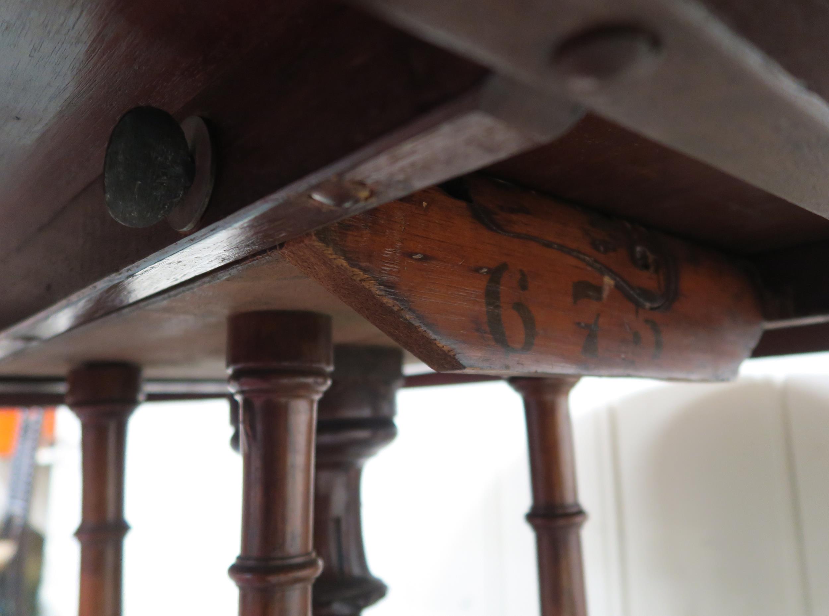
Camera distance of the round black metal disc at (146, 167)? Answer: about 21.8 cm
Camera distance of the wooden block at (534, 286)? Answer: about 27.1 cm
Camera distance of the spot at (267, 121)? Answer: about 20.4 cm
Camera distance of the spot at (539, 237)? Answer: about 27.6 cm
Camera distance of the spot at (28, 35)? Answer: about 21.1 cm
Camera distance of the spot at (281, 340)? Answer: about 29.5 cm
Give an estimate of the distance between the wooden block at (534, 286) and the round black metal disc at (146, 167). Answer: about 10.6 cm
